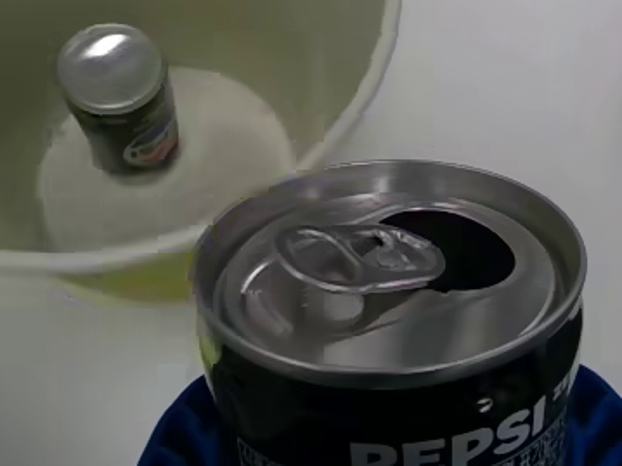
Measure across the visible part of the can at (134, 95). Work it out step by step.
Actual size ≈ 5.0 cm
Endpoints: (70, 107), (171, 89)
Size in the image = √((171 - 70)² + (107 - 89)²) = 103 px
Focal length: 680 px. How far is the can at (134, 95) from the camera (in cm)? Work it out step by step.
Distance = focal length · actual size / size in the image = 680 · 5.0 / 103 = 33.0 cm
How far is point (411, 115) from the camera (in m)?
0.47
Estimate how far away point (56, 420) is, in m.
0.37
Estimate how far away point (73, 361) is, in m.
0.38
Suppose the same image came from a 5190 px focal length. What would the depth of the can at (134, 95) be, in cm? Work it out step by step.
Distance = focal length · actual size / size in the image = 5190 · 5.0 / 103 = 251.9 cm
